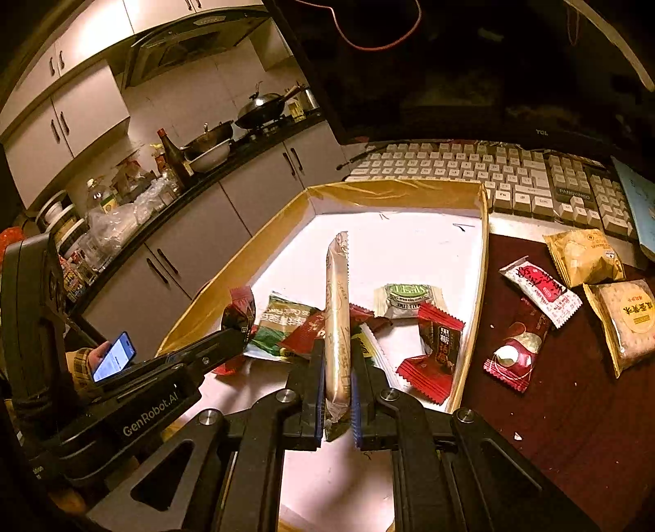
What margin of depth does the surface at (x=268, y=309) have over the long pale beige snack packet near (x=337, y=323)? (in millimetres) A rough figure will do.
How much farther the surface at (x=268, y=309) is than the long pale beige snack packet near (x=337, y=323) from the camera: 84 mm.
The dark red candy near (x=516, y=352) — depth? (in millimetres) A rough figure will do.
The dark red candy near (x=516, y=352) lies at roughly 125 mm from the camera.
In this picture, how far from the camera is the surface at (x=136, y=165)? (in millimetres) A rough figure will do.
In camera coordinates, the surface at (x=136, y=165) has a depth of 897 mm.
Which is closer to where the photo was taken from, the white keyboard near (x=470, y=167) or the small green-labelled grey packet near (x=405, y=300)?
Of the white keyboard near (x=470, y=167) and the small green-labelled grey packet near (x=405, y=300), nearest the camera position is the small green-labelled grey packet.
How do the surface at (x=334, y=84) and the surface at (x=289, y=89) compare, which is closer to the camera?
Out of the surface at (x=334, y=84) and the surface at (x=289, y=89), closest to the camera is the surface at (x=334, y=84).
